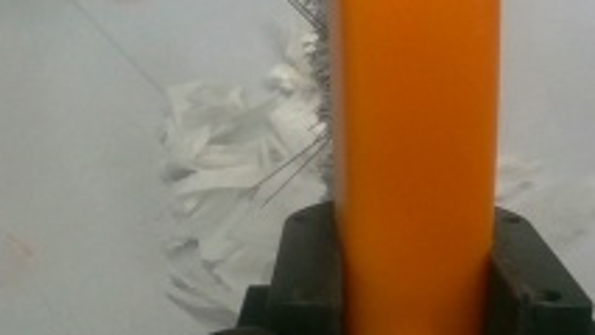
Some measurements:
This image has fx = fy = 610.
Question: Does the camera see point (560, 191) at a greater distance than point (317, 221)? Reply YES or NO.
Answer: YES

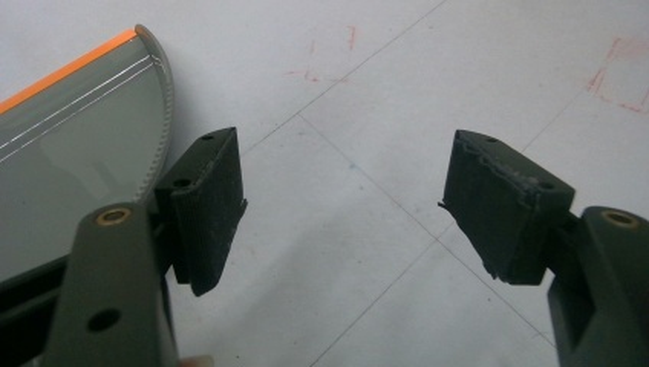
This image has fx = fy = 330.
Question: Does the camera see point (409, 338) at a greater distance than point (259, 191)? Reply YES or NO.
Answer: NO

